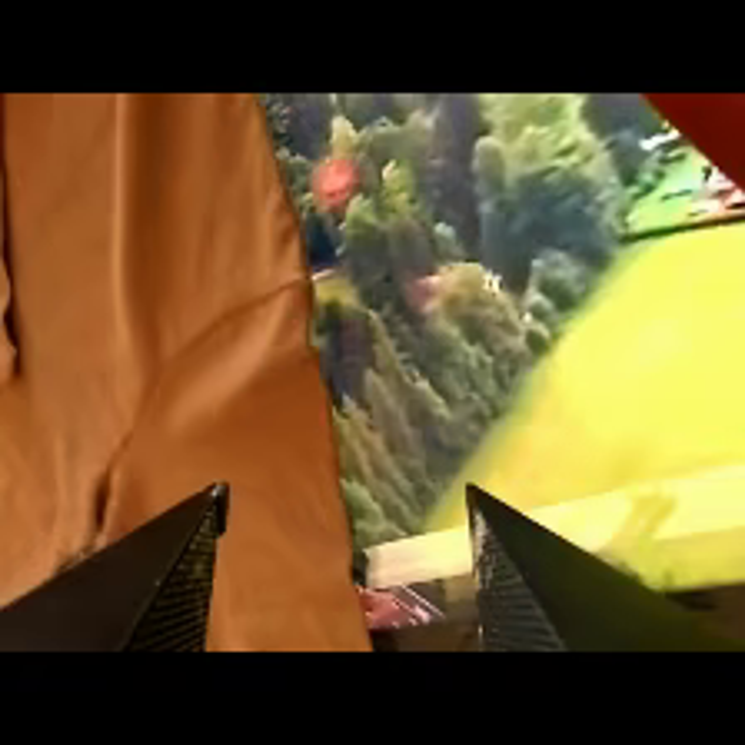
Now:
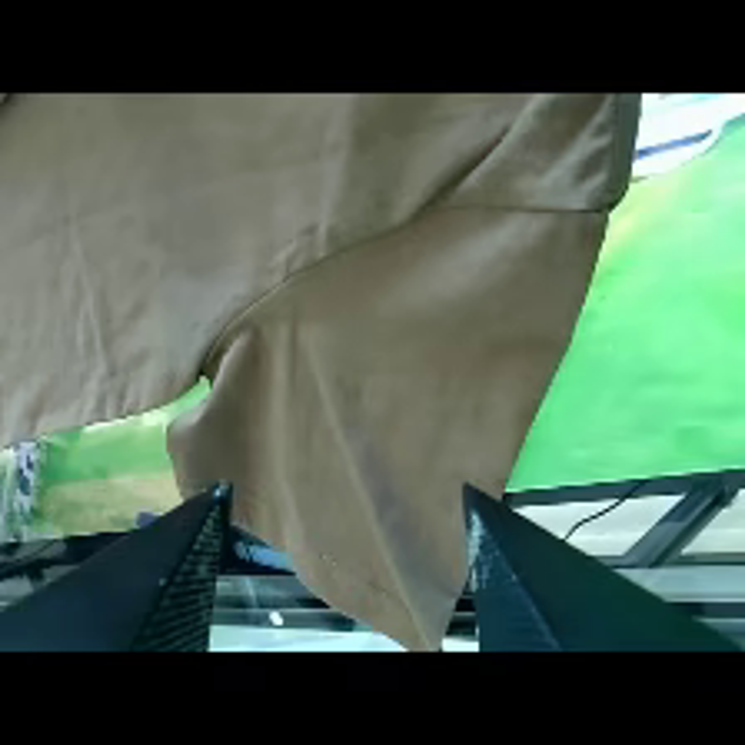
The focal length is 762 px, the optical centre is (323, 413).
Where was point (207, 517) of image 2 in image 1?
on the gripper
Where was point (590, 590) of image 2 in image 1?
on the gripper
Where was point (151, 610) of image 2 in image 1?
on the gripper
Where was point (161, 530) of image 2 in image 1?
on the gripper
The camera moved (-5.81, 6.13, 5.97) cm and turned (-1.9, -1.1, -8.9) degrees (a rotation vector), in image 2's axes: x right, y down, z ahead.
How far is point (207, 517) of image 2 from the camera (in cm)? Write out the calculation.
In image 1: it moves with the camera, so can't triangulate
Estimated depth ~ 14.5 cm
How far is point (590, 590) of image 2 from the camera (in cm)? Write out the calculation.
In image 1: it moves with the camera, so can't triangulate
Estimated depth ~ 11.7 cm
